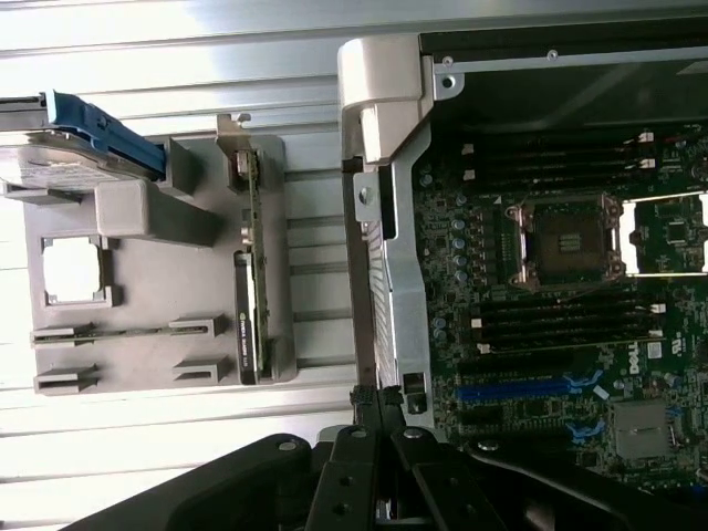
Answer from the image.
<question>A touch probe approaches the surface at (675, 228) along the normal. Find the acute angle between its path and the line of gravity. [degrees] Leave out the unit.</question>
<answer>3</answer>
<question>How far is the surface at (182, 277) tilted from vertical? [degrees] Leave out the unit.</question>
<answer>89</answer>
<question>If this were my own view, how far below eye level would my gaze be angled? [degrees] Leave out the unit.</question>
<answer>89</answer>
